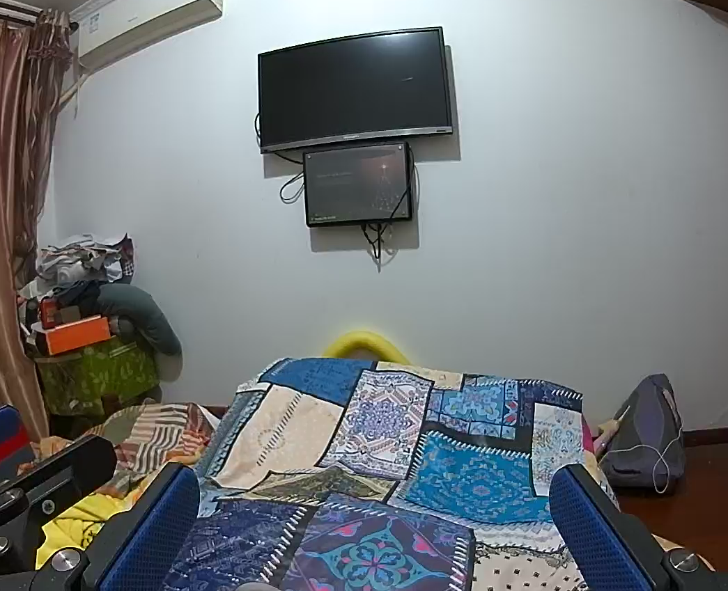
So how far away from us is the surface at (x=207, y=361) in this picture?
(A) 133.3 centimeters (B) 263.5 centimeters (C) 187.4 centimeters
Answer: (C) 187.4 centimeters
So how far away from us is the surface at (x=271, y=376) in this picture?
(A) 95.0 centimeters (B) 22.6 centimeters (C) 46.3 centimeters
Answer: (A) 95.0 centimeters
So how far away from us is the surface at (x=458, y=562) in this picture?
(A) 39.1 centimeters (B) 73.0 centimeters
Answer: (A) 39.1 centimeters
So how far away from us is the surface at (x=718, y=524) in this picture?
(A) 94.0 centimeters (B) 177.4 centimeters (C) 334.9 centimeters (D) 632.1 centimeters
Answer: (A) 94.0 centimeters
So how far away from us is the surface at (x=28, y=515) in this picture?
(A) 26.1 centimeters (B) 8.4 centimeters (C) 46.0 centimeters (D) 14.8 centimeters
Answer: (B) 8.4 centimeters
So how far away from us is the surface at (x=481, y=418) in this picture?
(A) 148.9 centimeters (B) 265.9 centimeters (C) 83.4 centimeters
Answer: (C) 83.4 centimeters
